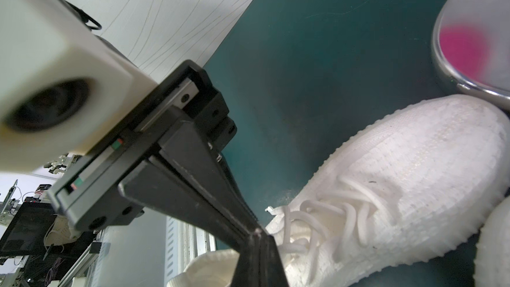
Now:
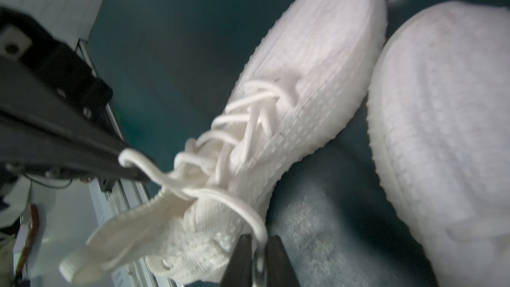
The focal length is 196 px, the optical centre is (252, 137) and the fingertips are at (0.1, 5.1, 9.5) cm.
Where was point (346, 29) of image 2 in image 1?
[464, 165]
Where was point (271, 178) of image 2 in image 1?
[350, 281]
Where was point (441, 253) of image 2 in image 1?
out of view
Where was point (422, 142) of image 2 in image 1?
out of view
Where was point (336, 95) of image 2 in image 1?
[439, 225]
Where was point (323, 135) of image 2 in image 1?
[415, 256]
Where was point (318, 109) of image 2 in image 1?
[416, 233]
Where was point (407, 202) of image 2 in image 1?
out of view
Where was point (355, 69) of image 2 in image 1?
[469, 206]
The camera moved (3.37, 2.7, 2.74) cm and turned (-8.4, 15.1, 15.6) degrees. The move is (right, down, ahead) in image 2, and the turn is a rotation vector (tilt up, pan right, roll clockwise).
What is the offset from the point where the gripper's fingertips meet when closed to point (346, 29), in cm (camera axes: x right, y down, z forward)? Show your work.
In image 1: (464, 165)
Lens distortion: small, but non-square pixels can throw off triangulation
Depth by eye ≈ 11.7 cm
Right of the camera ≈ 5.6 cm
Down from the camera ≈ -6.0 cm
Offset = (right, down, depth) - fingertips = (5.6, -6.0, 11.7) - (0.1, 5.1, 9.5) = (5.5, -11.1, 2.2) cm
Between the fingers? no
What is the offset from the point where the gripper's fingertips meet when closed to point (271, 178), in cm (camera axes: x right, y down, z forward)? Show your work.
In image 1: (350, 281)
Lens distortion: small
Corrected for the turn = (350, 281) rotated by (8.4, -15.1, -15.6) degrees = (312, 210)
Parallax in x = 312 - 271 = 41 px
Pixels from centre = 312 - 252 = 60 px
Depth = (focal length · move right - pixels from centre · move ahead) / parallax = (196 · 3.37 - 60 · 2.74) / 41 = (660.52 - 164.4) / 41 = 496.12 / 41 = 12.1 cm
Right of the camera ≈ 1.1 cm
Down from the camera ≈ 2.4 cm
Offset = (right, down, depth) - fingertips = (1.1, 2.4, 12.1) - (0.1, 5.1, 9.5) = (1.0, -2.7, 2.6) cm
Between the fingers? no
